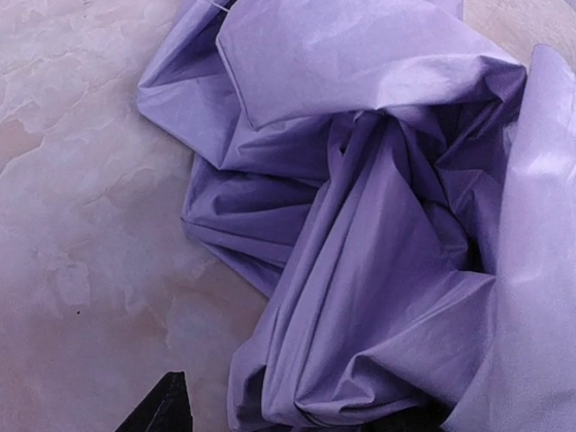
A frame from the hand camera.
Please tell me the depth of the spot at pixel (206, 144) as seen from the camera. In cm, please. Estimated at 14.6 centimetres.
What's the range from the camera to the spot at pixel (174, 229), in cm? 13.7 centimetres from the camera.
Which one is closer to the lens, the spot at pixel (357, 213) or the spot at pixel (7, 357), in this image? The spot at pixel (357, 213) is closer to the camera.
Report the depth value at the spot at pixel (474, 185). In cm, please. Roughly 9.0 centimetres from the viewpoint.
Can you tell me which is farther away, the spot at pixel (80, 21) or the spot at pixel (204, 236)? I think the spot at pixel (80, 21).
